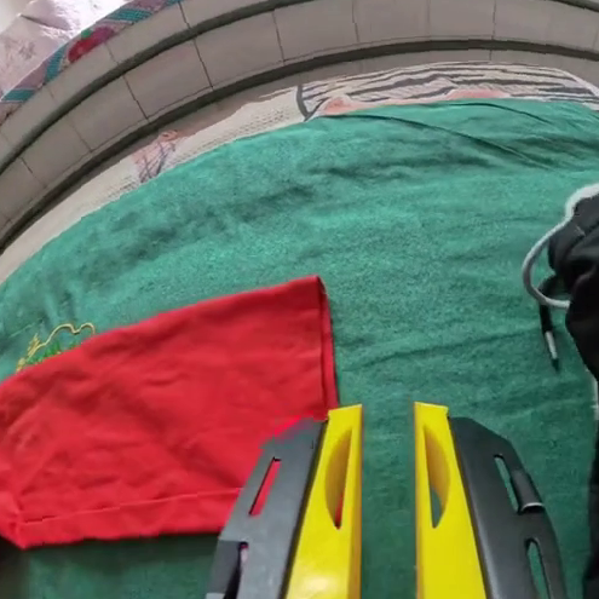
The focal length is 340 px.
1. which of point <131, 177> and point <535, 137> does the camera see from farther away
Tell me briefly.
As for point <131, 177> and point <535, 137>, the farther away is point <131, 177>.
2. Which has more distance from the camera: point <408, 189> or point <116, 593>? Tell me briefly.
Of point <116, 593> and point <408, 189>, the camera is farther from point <408, 189>.
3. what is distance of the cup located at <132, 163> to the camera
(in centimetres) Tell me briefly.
I can't find the cup in this picture.
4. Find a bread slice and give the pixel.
I can't tell, because I don't see any bread slice.
